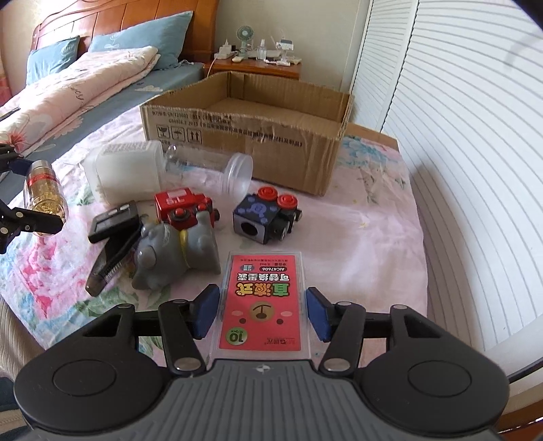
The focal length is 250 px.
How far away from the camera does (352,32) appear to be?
3.548 feet

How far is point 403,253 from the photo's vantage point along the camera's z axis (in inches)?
9.37

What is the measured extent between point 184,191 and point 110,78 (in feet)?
3.064

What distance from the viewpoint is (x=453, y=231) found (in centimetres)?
36.1

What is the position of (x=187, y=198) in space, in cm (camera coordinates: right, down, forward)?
(-7.1, -3.3, 23.1)

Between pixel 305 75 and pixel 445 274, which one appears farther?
pixel 305 75

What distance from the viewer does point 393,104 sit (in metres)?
0.657

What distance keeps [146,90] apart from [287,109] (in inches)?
27.59

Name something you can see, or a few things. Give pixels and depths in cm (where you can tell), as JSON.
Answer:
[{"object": "red toy block", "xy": [183, 207], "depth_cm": 22.4}, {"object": "flat red card case", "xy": [265, 282]}, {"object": "dark blue block", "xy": [265, 217], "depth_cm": 22.4}, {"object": "open cardboard box", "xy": [244, 136], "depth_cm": 26.1}]

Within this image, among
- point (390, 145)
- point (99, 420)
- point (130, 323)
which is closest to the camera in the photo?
point (99, 420)

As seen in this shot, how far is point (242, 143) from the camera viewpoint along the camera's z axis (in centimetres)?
26.9

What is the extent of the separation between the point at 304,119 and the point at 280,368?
17.57 inches

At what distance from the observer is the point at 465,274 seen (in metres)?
0.310

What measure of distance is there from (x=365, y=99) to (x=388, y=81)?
1.039 ft

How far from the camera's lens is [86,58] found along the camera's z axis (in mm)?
853

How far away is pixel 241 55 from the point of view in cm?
113.6

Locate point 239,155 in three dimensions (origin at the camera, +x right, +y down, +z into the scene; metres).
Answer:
(-0.024, -0.079, 0.249)

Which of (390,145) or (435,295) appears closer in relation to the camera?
(435,295)
